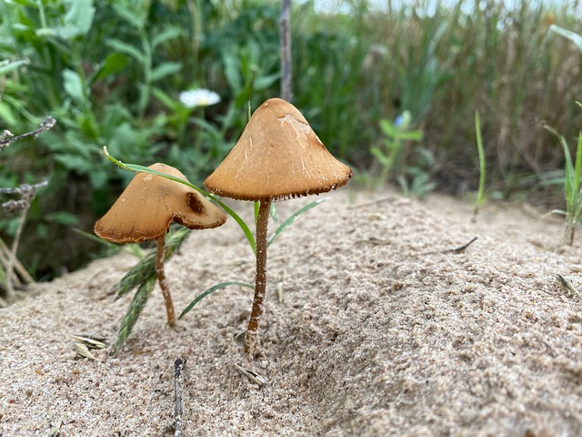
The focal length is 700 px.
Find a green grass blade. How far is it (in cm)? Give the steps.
Pixel: (192, 186)
Endpoints: (103, 147), (255, 242)
Span in pixels = sqrt((255 - 103)**2 + (242 - 147)**2) = 179 px
Physical span ~ 3.9 cm
Depth = focal length * physical span / span in pixels = 700 * 3.9 / 179 = 15.3 cm
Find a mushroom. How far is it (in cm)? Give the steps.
Pixel: (275, 177)
Endpoints: (245, 350), (289, 104)
Span in pixels = sqrt((289 - 245)**2 + (350 - 104)**2) = 250 px
Physical span ~ 4.9 cm
Depth = focal length * physical span / span in pixels = 700 * 4.9 / 250 = 13.7 cm
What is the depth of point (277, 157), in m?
0.136
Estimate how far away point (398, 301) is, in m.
0.157
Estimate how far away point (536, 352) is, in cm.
13.1
